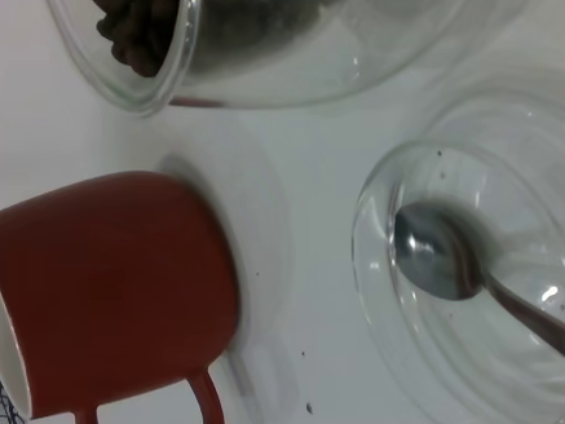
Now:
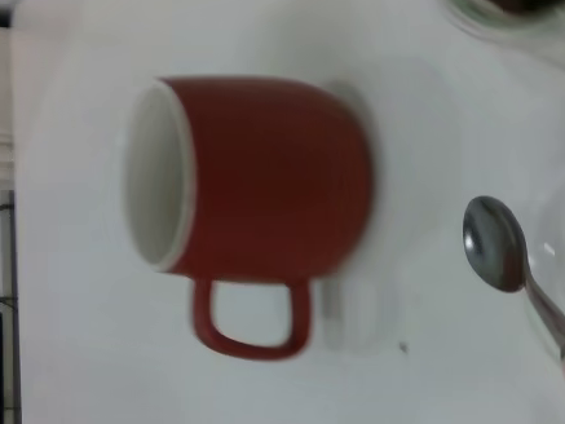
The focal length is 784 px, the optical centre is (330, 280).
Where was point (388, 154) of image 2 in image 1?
[228, 216]
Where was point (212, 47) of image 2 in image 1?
[70, 154]
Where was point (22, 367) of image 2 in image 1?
out of view
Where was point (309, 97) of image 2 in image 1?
[128, 187]
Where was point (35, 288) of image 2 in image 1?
out of view
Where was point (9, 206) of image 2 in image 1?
hidden
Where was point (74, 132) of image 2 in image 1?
hidden
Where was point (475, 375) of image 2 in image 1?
[372, 421]
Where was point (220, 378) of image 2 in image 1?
out of view
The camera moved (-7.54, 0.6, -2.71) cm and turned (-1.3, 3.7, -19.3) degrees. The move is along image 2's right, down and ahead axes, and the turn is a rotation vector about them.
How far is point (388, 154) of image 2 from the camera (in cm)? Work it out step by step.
Match in image 1: (228, 216)
Lens distortion: small
Corrected for the turn = (228, 216) rotated by (1.3, -3.7, 19.3) degrees = (207, 159)
Parallax in x = 207 − 388 = -181 px
Pixels from centre = 207 − 330 = -123 px
Depth = (focal length × move right − pixels from centre × move ahead) ÷ parallax = (784 × (-7.54) − (-123) × (-2.71)) ÷ (-181) = (-5911.36 − 333.33) ÷ (-181) = -6244.69 ÷ (-181) = 34.5 cm
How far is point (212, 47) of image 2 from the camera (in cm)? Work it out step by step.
Match in image 1: (70, 154)
Lens distortion: small
Corrected for the turn = (70, 154) rotated by (1.3, -3.7, 19.3) degrees = (73, 43)
Parallax in x = 73 − 212 = -139 px
Pixels from centre = 73 − 330 = -257 px
Depth = (focal length × move right − pixels from centre × move ahead) ÷ parallax = (784 × (-7.54) − (-257) × (-2.71)) ÷ (-139) = (-5911.36 − 696.47) ÷ (-139) = -6607.83 ÷ (-139) = 47.5 cm
